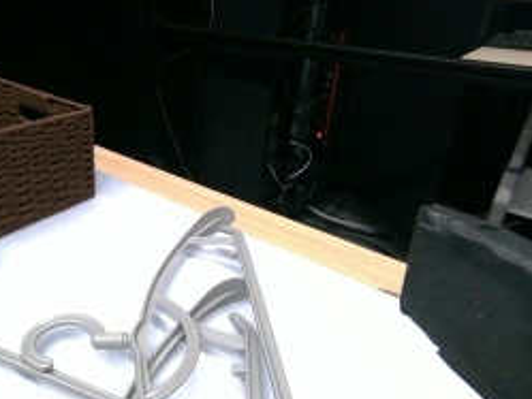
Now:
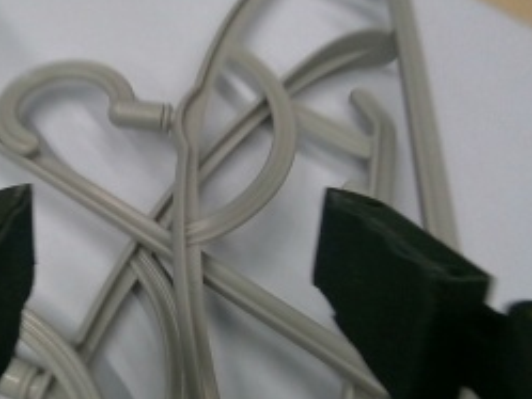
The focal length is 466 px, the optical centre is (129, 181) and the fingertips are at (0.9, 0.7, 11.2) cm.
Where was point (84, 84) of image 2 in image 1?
[74, 327]
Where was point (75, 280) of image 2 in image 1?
out of view
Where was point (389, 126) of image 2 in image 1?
[253, 330]
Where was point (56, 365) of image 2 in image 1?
out of view
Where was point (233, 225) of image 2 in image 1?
[171, 391]
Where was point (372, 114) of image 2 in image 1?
[242, 324]
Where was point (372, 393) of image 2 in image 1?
out of view
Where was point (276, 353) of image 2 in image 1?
out of view
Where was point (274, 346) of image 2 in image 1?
out of view
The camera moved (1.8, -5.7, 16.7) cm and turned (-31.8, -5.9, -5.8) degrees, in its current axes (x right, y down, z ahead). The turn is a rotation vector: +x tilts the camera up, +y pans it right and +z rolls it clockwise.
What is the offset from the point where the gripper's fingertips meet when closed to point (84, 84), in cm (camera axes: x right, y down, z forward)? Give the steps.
In image 1: (74, 327)
Lens distortion: small
Corrected for the turn = (74, 327) rotated by (31.8, 5.9, 5.8) degrees = (123, 58)
Disparity in x = 123 - 84 = 39 px
Pixels from centre = 123 - 129 = -6 px
Depth = (focal length · move right - pixels from centre · move ahead) / disparity = (466 · 1.8 - (-6) · 16.7) / 39 = (838.8 - (-100.2)) / 39 = 939 / 39 = 24.1 cm
Right of the camera = (x - centre x) · depth / focal length = (84 - 129) · 24.1 / 466 = -2.3 cm
Down from the camera = (y - centre y) · depth / focal length = (84 - 181) · 24.1 / 466 = -5.0 cm
Offset = (right, down, depth) - fingertips = (-2.3, -5.0, 24.1) - (0.9, 0.7, 11.2) = (-3.2, -5.7, 12.9) cm
Between the fingers? no
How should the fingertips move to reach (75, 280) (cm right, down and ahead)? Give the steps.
In image 1: out of view, so can't triangulate
Depth by eye ≈ 19.0 cm
Right of the camera = (x - centre x) · depth / focal length = (75 - 129) · 19.0 / 466 = -2.2 cm
Down from the camera = (y - centre y) · depth / focal length = (280 - 181) · 19.0 / 466 = 4.0 cm
Offset = (right, down, depth) - fingertips = (-2.2, 4.0, 19.0) - (0.9, 0.7, 11.2) = (-3.1, 3.3, 7.8) cm
Between the fingers? no
